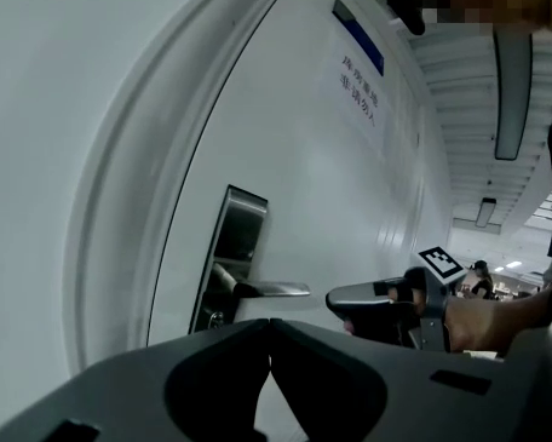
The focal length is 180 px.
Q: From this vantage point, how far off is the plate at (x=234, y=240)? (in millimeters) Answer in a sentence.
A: The estimated depth of the plate at (x=234, y=240) from the camera is 262 mm.
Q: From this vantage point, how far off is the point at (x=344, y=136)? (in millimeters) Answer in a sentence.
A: The estimated depth of the point at (x=344, y=136) from the camera is 399 mm.
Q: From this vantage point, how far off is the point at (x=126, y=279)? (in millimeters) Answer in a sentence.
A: The estimated depth of the point at (x=126, y=279) from the camera is 172 mm.
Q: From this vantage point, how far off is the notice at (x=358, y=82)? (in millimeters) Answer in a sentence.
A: The estimated depth of the notice at (x=358, y=82) from the camera is 427 mm.
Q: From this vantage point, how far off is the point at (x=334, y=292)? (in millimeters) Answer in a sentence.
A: The estimated depth of the point at (x=334, y=292) from the camera is 214 mm.
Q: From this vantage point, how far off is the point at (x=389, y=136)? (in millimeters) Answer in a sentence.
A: The estimated depth of the point at (x=389, y=136) from the camera is 555 mm.
